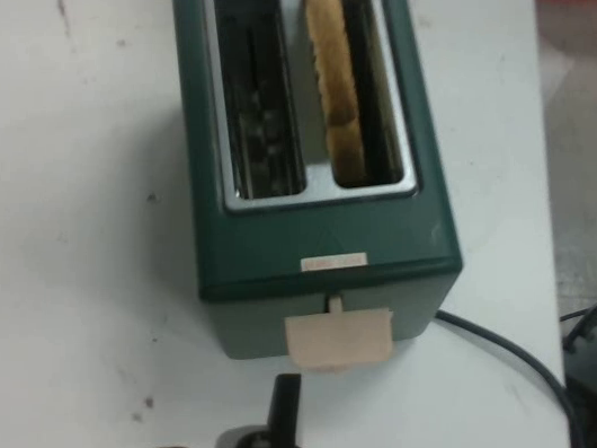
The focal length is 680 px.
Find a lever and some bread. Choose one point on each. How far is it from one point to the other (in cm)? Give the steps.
Lever: pixel (338, 341), depth ≈ 32.0 cm
Bread: pixel (338, 91), depth ≈ 30.6 cm
Offset across the image ≈ 11.3 cm
Depth offset = 32.0 - 30.6 = 1.4 cm
Straight-line distance = sqrt(offset across the image^2 + depth offset^2) = sqrt(11.3^2 + 1.4^2) = 11.4 cm
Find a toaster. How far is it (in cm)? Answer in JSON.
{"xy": [323, 255], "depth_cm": 31.8}
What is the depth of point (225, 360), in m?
0.458
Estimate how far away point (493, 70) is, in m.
0.543
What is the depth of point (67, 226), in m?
0.482
